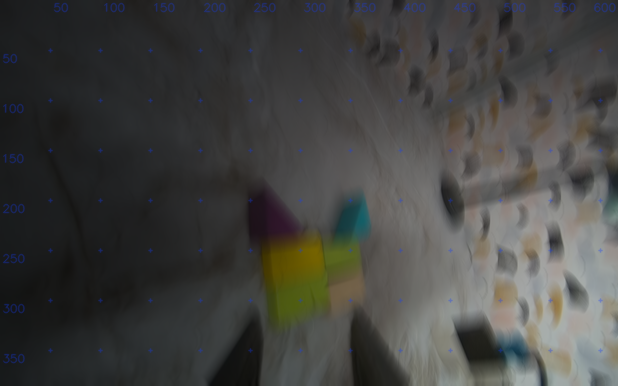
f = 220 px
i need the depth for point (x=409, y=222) About 39.5 centimeters
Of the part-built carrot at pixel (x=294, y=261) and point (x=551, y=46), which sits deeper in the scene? Point (x=551, y=46)
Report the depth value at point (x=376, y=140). About 38.0 centimeters
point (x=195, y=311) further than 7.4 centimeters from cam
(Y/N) Y
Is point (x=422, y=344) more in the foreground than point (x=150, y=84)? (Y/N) N
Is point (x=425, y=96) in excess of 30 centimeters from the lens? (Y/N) Y
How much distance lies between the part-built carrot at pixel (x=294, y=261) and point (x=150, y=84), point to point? About 16.9 centimeters
